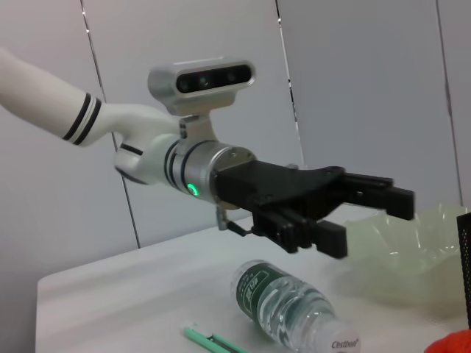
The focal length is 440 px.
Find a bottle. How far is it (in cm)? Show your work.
Position in the image: (294, 309)
Endpoints: (270, 339), (318, 291)
Span in pixels = sqrt((318 - 270)^2 + (339 - 291)^2) = 68 px
Actual span ≈ 6.1 cm
Distance from the camera = focal length * actual span / span in pixels = 440 * 6.1 / 68 = 39.5 cm
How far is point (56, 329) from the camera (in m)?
0.561
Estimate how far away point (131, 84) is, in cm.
87.6
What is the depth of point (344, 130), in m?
0.870
